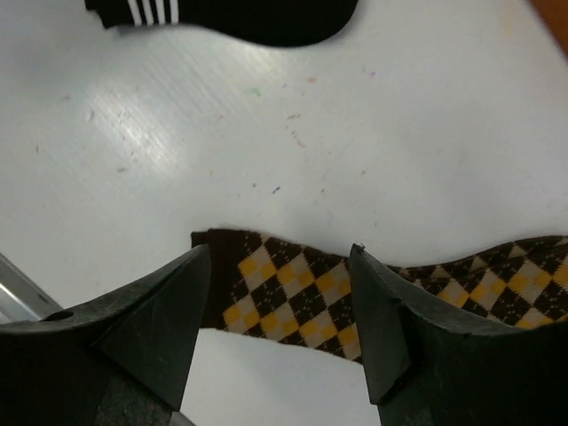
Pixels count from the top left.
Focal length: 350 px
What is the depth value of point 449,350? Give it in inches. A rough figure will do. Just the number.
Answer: 2
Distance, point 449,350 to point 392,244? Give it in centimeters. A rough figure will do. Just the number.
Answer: 21
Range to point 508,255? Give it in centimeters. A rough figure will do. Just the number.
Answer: 26
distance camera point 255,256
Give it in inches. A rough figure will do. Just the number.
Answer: 10
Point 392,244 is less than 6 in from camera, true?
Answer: Nope
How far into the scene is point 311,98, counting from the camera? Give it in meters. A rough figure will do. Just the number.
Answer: 0.24
